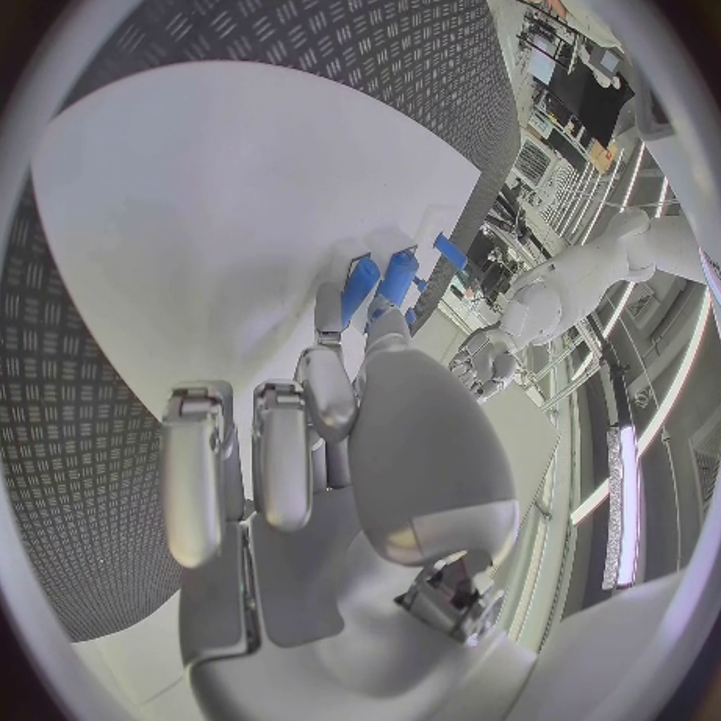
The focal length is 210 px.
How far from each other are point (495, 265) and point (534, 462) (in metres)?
1.189

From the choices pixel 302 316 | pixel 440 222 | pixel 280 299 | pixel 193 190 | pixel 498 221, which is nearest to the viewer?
pixel 193 190

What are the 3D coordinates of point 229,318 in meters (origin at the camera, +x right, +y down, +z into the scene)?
(-0.058, -0.015, 0.082)

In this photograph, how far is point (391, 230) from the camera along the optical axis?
0.477ft

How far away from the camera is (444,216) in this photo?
220 mm

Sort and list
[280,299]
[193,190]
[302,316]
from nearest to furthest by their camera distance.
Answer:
[193,190]
[280,299]
[302,316]

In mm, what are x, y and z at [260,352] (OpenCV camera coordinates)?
(-57, -4, 113)

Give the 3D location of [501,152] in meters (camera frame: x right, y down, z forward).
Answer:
(0.260, -0.308, 0.265)

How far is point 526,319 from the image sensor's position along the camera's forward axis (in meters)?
0.308

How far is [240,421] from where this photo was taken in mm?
137

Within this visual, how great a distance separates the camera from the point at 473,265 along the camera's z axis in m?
1.512

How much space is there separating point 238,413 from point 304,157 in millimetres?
129

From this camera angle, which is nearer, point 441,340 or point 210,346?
point 210,346

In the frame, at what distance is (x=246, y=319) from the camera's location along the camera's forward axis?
9.1 centimetres

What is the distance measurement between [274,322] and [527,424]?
4.992ft

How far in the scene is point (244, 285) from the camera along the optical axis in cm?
8.0

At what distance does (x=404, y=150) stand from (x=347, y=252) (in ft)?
0.207

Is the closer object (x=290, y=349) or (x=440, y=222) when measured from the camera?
(x=290, y=349)

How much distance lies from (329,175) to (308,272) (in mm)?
42

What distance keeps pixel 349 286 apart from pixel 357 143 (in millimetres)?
61

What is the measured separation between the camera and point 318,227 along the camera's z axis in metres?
0.093

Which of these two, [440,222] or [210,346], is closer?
[210,346]

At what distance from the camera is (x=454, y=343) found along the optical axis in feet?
4.192
